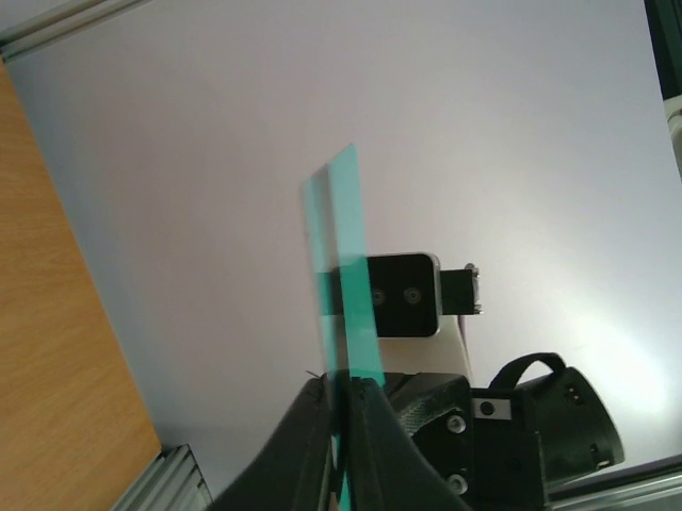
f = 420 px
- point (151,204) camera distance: 68.7 cm
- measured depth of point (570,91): 62.3 cm
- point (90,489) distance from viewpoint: 53.0 cm
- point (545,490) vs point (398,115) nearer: point (545,490)
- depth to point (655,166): 63.0 cm
